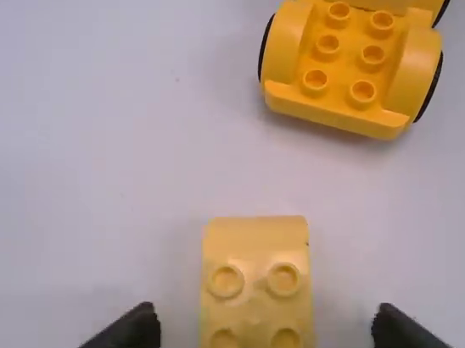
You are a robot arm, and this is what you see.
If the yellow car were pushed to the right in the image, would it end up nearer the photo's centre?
No
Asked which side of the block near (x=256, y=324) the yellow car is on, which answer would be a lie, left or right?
Left
